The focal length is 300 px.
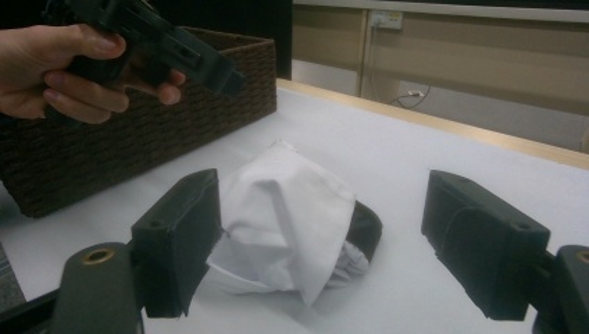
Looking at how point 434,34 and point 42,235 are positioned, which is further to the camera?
point 434,34

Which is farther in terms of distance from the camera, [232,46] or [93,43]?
[232,46]

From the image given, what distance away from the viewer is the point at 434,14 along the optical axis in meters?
1.520

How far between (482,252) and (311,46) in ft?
7.010

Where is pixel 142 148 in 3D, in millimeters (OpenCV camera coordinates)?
(-191, -23, 380)

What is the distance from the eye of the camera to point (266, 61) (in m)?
0.496

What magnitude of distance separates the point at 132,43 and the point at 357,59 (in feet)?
6.071

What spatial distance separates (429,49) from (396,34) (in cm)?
20.2

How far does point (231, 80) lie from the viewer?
28.2 centimetres

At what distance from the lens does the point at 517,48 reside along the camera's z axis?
1.386 meters

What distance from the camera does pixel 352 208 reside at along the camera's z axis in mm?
243

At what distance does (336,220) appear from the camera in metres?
0.231

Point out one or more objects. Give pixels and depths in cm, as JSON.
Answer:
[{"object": "garment", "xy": [284, 209], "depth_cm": 21.2}]

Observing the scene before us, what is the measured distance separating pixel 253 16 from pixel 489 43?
1165 millimetres

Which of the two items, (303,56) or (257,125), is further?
(303,56)

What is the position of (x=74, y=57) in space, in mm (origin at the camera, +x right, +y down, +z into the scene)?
(-158, -78, 215)

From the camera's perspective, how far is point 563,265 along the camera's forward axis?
2.31 inches

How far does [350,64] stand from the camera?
6.338 feet
